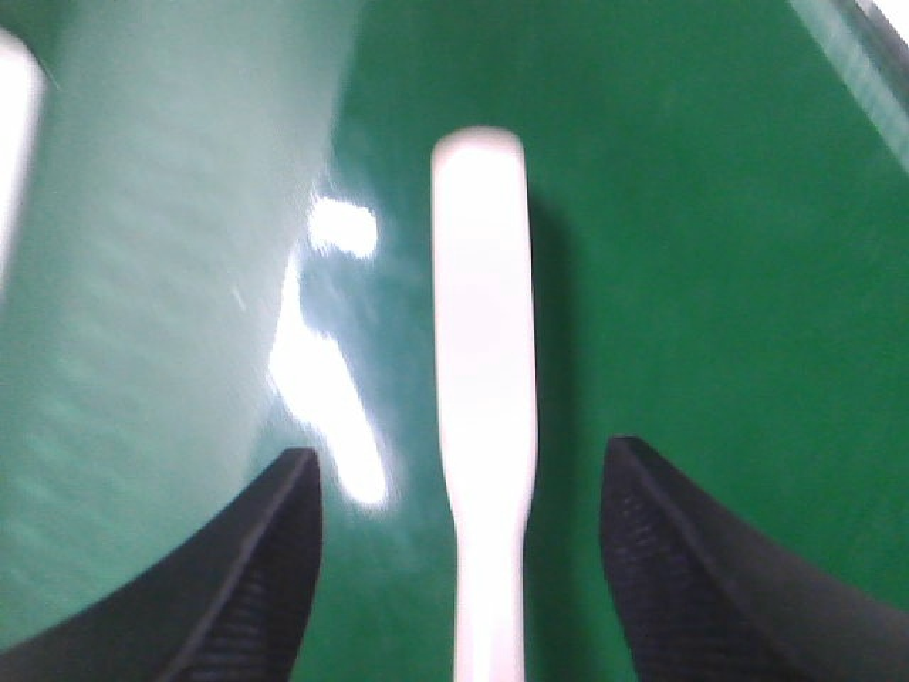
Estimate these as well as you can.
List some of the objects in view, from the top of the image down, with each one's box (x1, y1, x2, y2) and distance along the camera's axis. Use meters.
white object: [0, 30, 44, 293], 0.384 m
white object: [432, 128, 537, 682], 0.279 m

